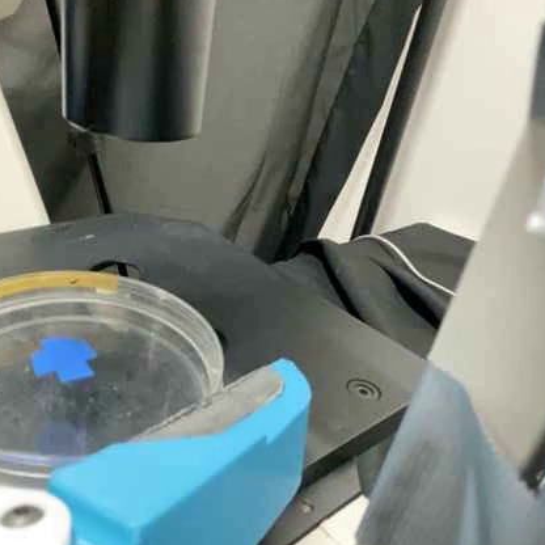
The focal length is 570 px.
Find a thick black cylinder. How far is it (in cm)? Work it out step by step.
Pixel: (136, 49)
Opposite edges: (63, 67), (207, 67)
Size in the image = 207 - 63 = 144 px
True size: about 4.4 cm
Depth = focal length * true size / size in the image = 570 * 4.4 / 144 = 17.4 cm
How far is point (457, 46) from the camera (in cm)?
87.5
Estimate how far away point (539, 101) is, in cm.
8.1
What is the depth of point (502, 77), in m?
0.837
